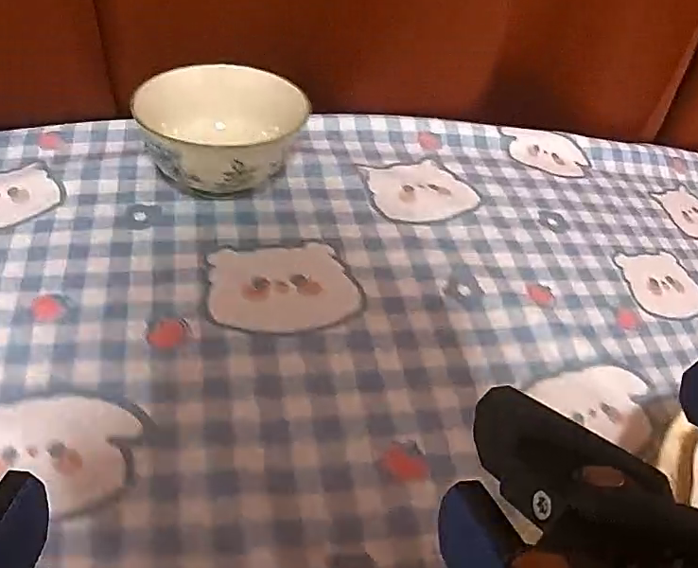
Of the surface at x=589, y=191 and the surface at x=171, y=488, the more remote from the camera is the surface at x=589, y=191.
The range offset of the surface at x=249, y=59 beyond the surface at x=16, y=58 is 0.08 metres.
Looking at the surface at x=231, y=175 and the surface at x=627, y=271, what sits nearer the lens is the surface at x=231, y=175.
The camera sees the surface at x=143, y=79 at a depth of 0.45 metres.
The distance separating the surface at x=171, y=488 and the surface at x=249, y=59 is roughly 0.35 metres.
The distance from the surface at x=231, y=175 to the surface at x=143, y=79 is 0.16 metres.
